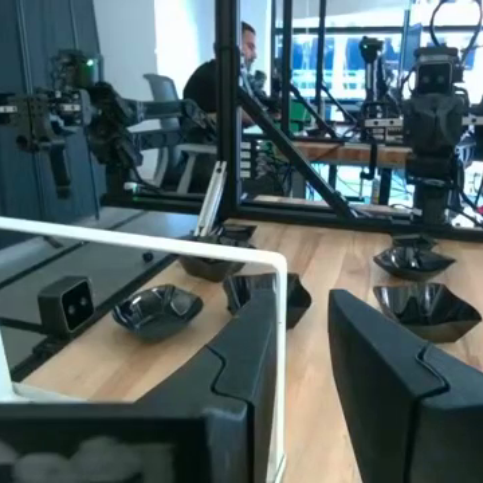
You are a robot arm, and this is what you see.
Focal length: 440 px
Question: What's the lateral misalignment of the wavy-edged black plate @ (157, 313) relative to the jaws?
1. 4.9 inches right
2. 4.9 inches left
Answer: 2. 4.9 inches left

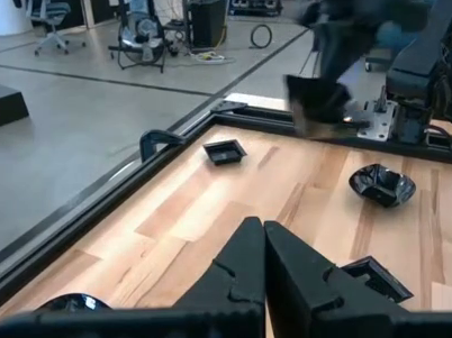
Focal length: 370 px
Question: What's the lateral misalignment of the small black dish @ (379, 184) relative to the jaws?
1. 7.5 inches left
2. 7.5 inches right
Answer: 2. 7.5 inches right

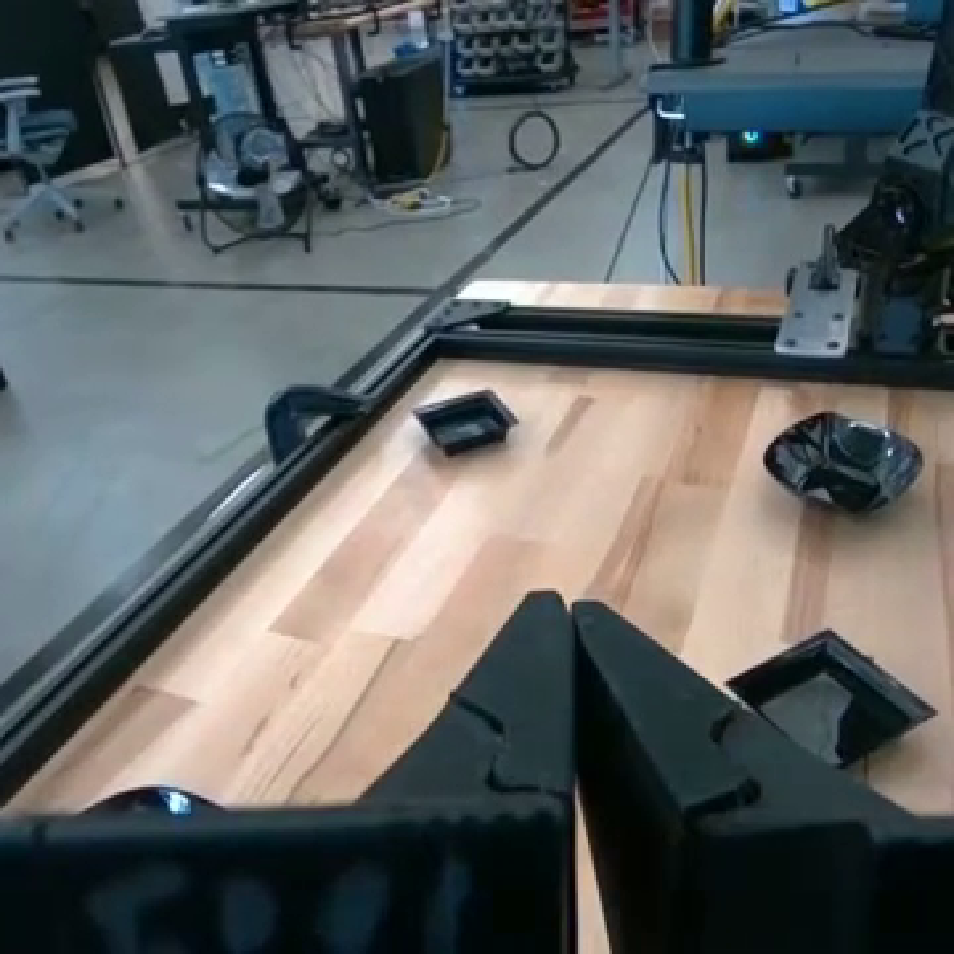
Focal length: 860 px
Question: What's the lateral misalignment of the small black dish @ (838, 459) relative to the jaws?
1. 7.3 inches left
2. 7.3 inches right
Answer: 2. 7.3 inches right

